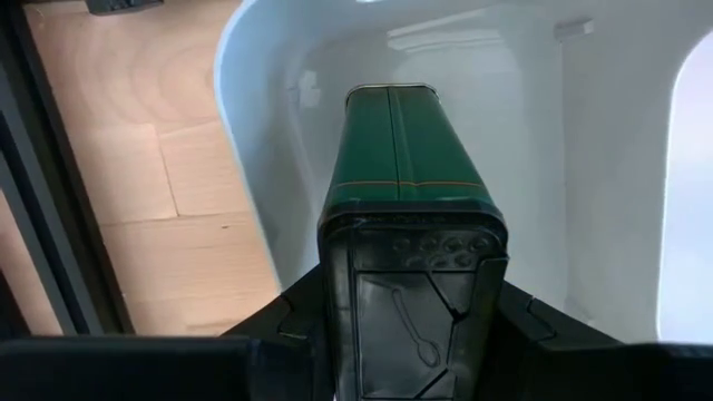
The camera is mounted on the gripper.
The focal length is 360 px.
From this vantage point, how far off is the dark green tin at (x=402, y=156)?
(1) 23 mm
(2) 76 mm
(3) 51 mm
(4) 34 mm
2
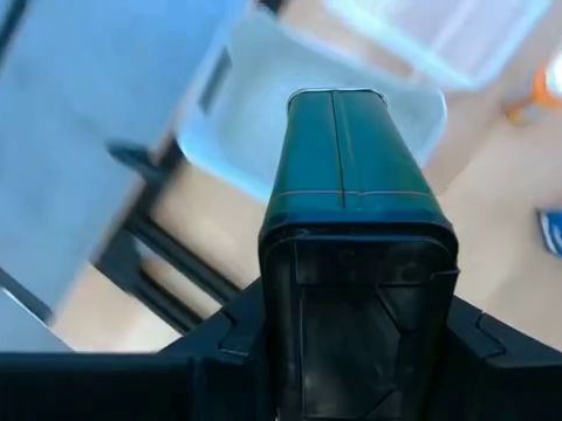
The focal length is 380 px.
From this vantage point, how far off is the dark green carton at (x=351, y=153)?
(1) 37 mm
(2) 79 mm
2
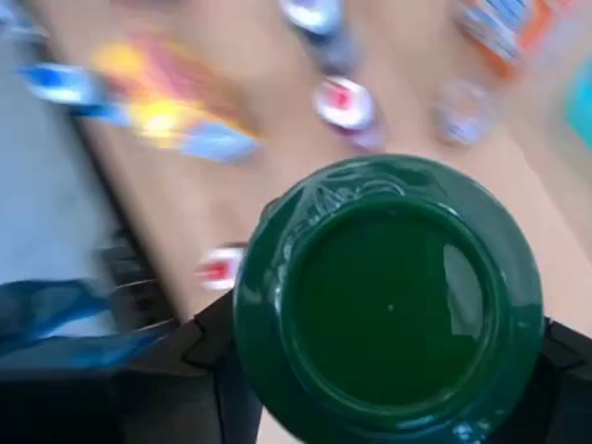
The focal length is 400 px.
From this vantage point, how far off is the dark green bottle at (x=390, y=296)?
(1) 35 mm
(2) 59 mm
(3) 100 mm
2
